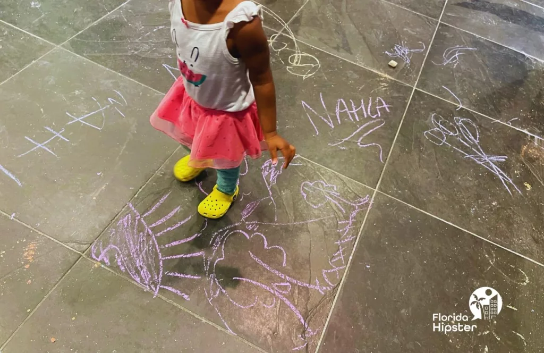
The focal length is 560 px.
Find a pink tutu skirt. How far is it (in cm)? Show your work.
Pixel: (209, 130)
Endpoints: (157, 108), (262, 151)
Apparent span = √((262 − 157)² + (151 − 108)²) = 113 px
Real span ≈ 30.3 cm
Distance = focal length × real span ÷ apparent span = 560 × 30.3 ÷ 113 = 150.2 cm
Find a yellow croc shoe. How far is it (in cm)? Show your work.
Pixel: (217, 203)
Endpoints: (200, 213), (238, 190)
Apparent span = √((238 − 200)² + (213 − 190)²) = 44 px
Real span ≈ 13.8 cm
Distance = focal length × real span ÷ apparent span = 560 × 13.8 ÷ 44 = 175.6 cm
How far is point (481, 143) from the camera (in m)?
2.088
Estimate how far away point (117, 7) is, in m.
2.360
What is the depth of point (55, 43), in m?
2.145
